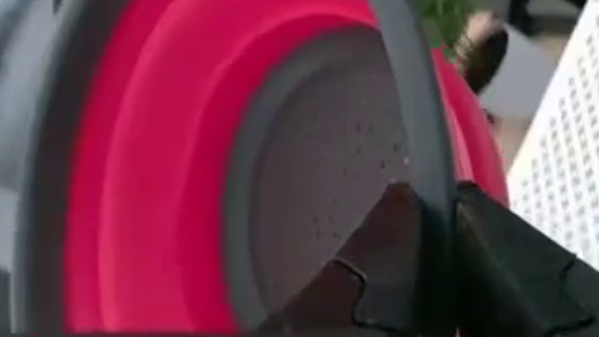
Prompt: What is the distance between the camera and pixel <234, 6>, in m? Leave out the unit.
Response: 0.196

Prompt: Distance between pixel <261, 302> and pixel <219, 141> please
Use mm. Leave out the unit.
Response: 58

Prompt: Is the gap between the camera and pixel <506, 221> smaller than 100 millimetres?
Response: yep

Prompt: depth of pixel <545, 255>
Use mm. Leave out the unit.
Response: 73

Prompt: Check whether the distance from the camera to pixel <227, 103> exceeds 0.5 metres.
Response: nope

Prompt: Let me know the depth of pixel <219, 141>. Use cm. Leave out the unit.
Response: 22.1

